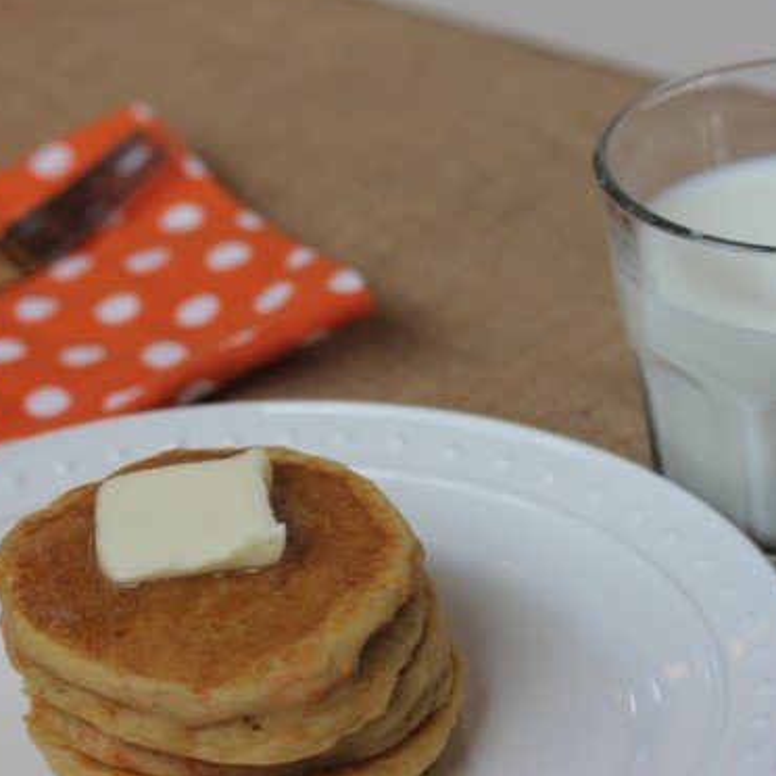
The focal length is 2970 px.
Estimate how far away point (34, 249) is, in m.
0.923
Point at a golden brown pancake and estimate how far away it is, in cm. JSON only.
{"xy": [211, 612], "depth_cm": 63.0}
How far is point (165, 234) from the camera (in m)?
0.930
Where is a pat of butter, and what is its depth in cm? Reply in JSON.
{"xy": [188, 518], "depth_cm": 64.9}
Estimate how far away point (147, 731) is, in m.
0.623
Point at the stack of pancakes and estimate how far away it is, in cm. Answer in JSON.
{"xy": [236, 670], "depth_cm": 61.6}
